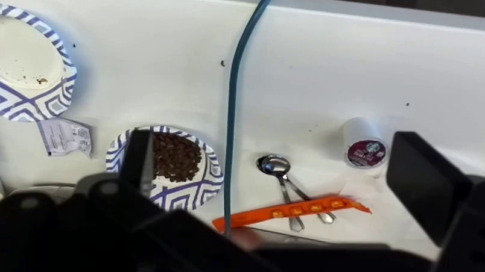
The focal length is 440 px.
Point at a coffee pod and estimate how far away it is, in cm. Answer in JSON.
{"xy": [360, 142], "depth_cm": 48.1}
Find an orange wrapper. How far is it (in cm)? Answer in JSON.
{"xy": [303, 207], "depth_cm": 59.2}
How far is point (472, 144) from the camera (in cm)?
51.4
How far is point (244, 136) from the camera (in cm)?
55.1
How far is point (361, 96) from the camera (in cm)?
49.8
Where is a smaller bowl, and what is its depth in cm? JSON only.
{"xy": [189, 192], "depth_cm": 59.2}
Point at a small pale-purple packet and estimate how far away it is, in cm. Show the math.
Location: (65, 136)
Opposite edges: (41, 137), (91, 137)
Span in the image = 91 − 41 = 50 px
Physical span ≈ 7.0 cm
Distance from the camera = focal length × physical span / span in the image = 440 × 7.0 / 50 = 61.6 cm
